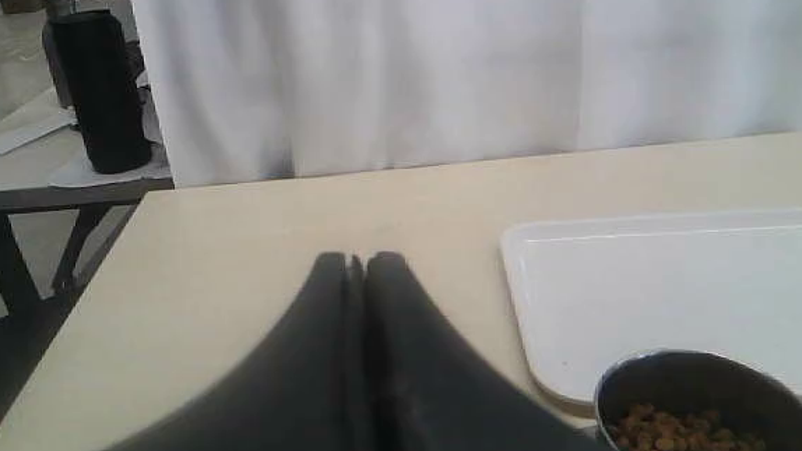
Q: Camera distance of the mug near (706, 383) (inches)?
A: It's about 13.9 inches away.
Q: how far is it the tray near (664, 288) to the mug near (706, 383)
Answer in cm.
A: ~17.3 centimeters
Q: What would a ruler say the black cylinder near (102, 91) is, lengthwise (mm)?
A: I'd say 202 millimeters.
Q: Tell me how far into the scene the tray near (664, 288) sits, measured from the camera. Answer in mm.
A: The tray near (664, 288) sits about 517 millimeters away.
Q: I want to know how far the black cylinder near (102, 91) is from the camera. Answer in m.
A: Roughly 0.840 meters from the viewpoint.
